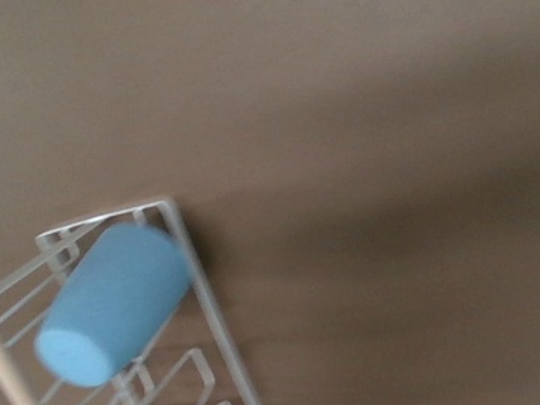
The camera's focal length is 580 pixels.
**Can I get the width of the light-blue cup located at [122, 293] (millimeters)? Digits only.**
69

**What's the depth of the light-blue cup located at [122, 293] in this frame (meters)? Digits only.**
0.392

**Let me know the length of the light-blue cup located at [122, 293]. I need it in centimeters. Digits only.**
12.7

